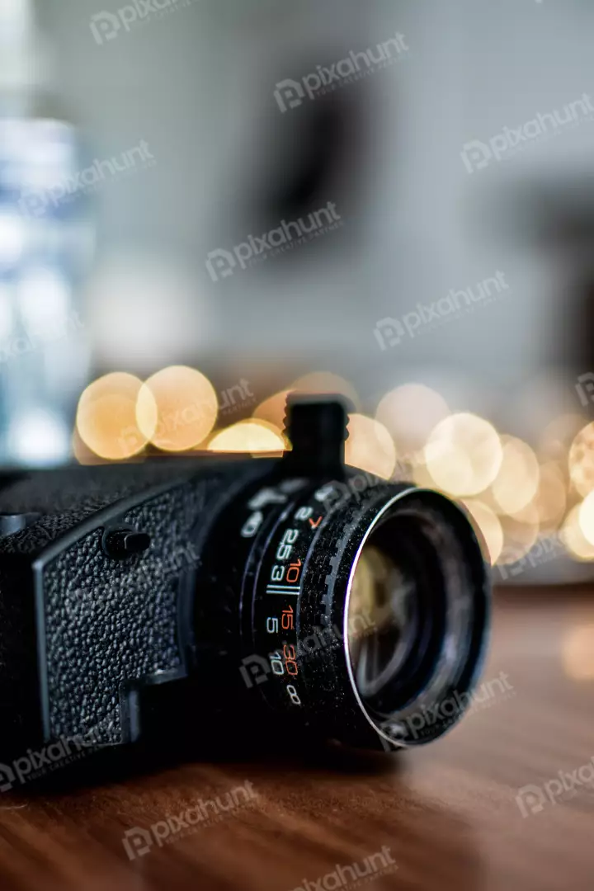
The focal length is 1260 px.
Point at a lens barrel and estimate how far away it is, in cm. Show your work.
Location: (323, 617)
Endpoints: (205, 545), (478, 668)
Span in the image = √((478 - 205)² + (668 - 545)²) = 299 px
Actual span ≈ 7.0 cm
Distance = focal length × actual span / span in the image = 1260 × 7.0 / 299 = 29.5 cm
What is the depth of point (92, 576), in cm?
28.3
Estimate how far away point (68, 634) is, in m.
0.278
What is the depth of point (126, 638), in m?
0.288
